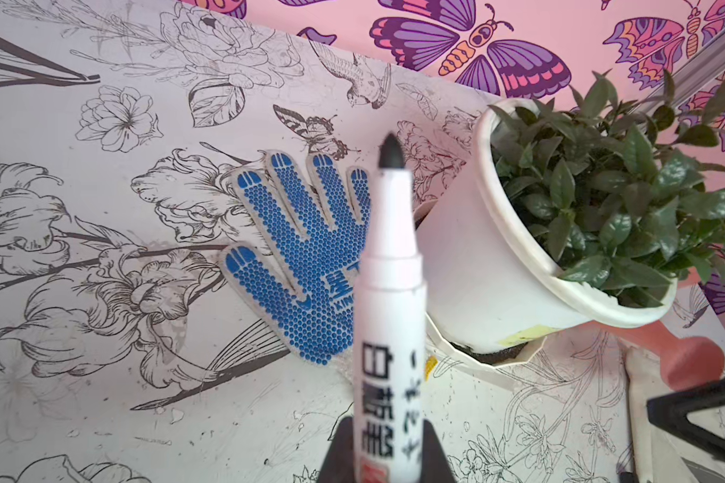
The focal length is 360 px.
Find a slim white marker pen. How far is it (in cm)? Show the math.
Position in the image: (388, 284)
Edge pixels: (353, 347), (424, 348)
Apparent span = sqrt((424 - 353)^2 + (348 - 347)^2) = 71 px
Actual span ≈ 1.2 cm
Depth = focal length * actual span / apparent span = 360 * 1.2 / 71 = 6.1 cm
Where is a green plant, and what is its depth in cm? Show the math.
Position in the image: (608, 195)
Edge pixels: (602, 75), (667, 288)
Apparent span = sqrt((667 - 602)^2 + (288 - 75)^2) = 223 px
Actual span ≈ 12.0 cm
Depth = focal length * actual span / apparent span = 360 * 12.0 / 223 = 19.4 cm
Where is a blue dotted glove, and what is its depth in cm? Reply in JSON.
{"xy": [313, 235], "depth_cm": 30.1}
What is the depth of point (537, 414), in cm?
31.6
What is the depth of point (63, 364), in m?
0.20
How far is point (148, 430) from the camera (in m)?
0.20
